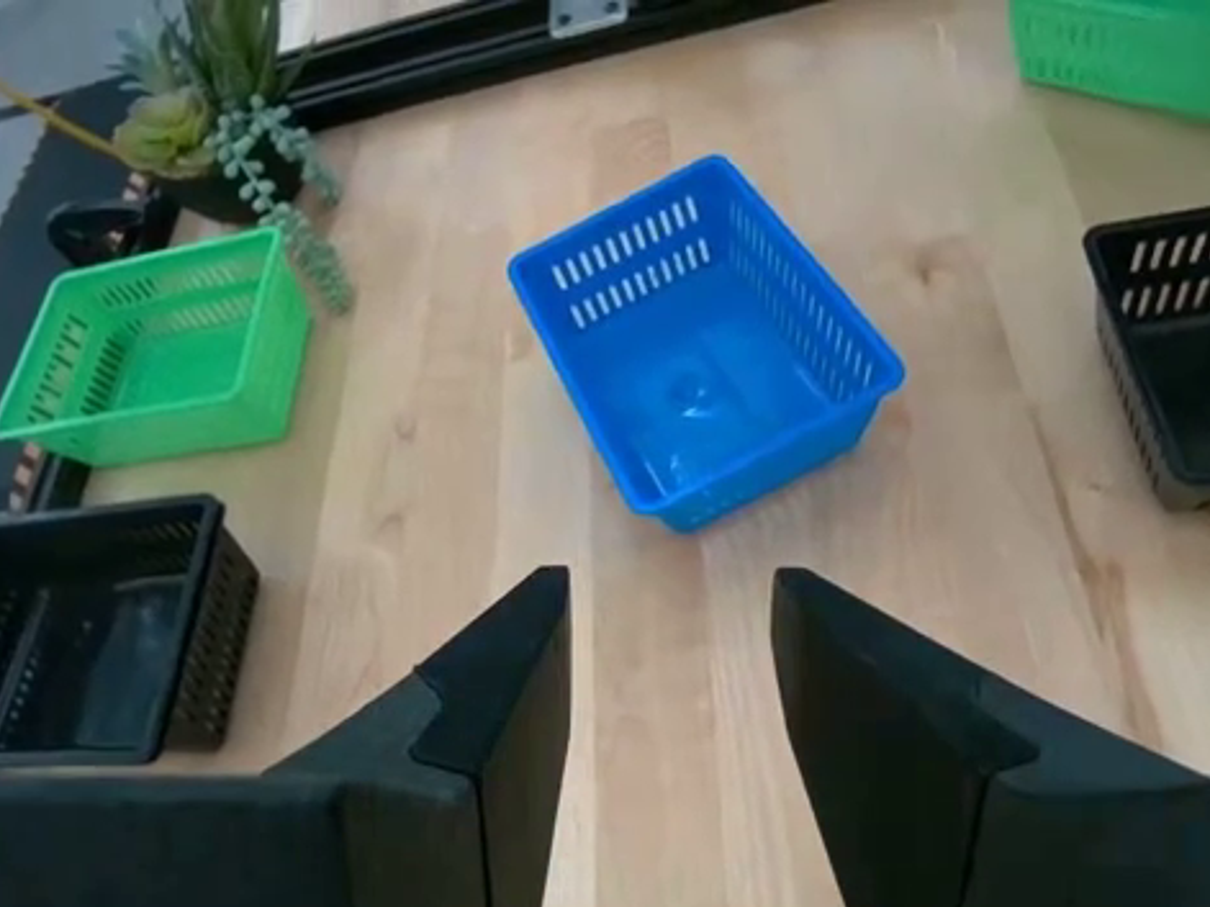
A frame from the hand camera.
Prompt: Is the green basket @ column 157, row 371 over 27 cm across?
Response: No.

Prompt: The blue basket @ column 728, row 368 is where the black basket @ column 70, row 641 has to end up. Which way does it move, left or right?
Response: right

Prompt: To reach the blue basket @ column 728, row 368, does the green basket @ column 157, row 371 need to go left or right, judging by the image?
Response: right

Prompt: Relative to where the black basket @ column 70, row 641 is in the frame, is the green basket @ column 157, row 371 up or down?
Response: up

